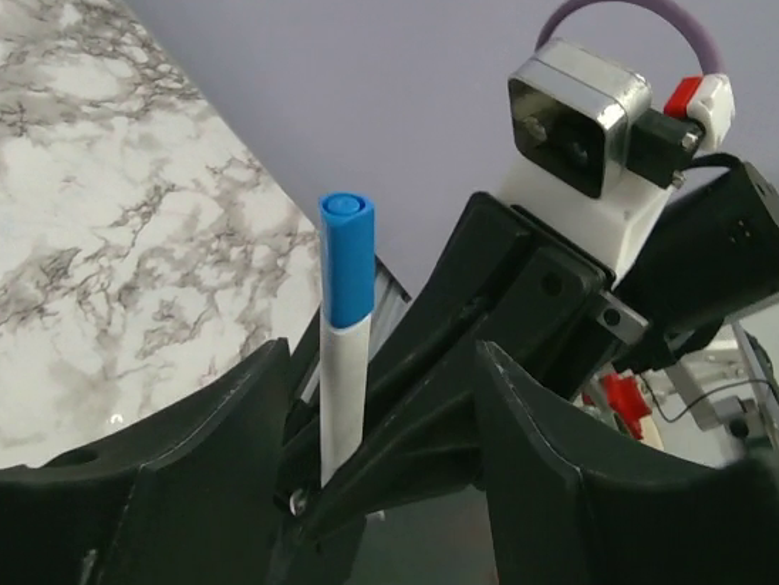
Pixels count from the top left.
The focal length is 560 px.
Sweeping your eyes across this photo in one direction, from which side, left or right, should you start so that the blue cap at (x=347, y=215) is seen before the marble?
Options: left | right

right

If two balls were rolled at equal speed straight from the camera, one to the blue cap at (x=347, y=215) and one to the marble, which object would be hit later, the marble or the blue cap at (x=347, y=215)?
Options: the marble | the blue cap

the marble

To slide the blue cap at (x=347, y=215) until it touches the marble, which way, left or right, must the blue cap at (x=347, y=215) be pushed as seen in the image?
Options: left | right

left

